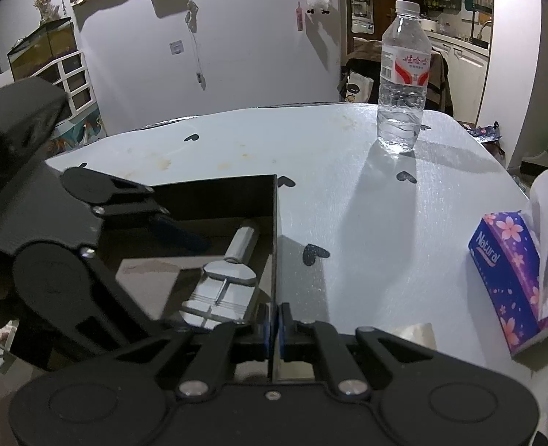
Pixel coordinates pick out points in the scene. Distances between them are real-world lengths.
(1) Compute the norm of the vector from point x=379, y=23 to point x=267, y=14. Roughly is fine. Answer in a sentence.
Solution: From point x=379, y=23 to point x=267, y=14 it is 237 cm.
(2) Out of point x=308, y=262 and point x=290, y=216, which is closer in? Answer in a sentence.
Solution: Looking at point x=308, y=262 and point x=290, y=216, the camera sits closer to point x=308, y=262.
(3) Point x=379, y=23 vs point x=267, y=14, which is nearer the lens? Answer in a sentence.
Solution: Weighing point x=379, y=23 against point x=267, y=14 for camera distance, the nearer is point x=267, y=14.
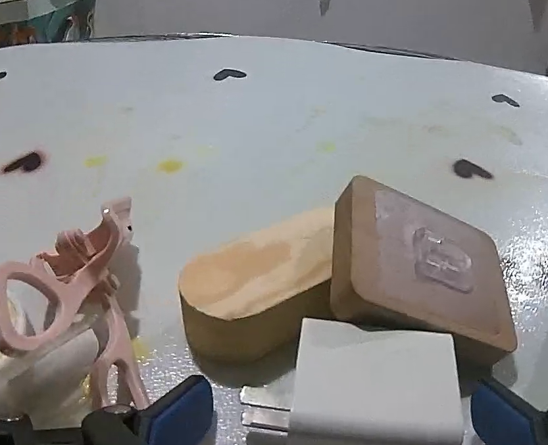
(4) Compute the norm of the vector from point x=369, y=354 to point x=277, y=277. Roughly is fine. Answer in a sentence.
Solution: From point x=369, y=354 to point x=277, y=277 it is 5 cm.
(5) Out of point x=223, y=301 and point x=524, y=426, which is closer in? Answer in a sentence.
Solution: Looking at point x=223, y=301 and point x=524, y=426, the camera sits closer to point x=524, y=426.
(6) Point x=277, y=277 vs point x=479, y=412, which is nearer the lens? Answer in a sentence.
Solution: Weighing point x=277, y=277 against point x=479, y=412 for camera distance, the nearer is point x=479, y=412.
